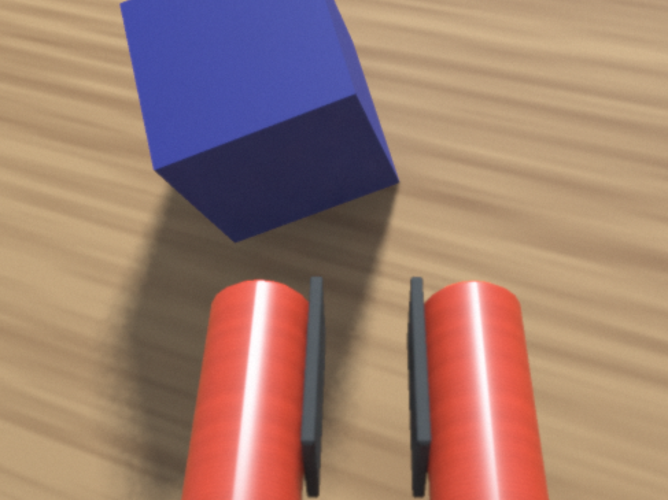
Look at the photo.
Work out how much farther the surface at [52, 302] lies from the camera than the block at [255, 91] does. No need to be exact. -> Looks like 4 centimetres.
Work out how much farther the surface at [416, 34] lies from the camera than the surface at [616, 332] does. No need to be exact. -> Looks like 3 centimetres.
Give the depth of the surface at [392, 148] relative to the camera. No need to be exact. -> About 18 centimetres from the camera.
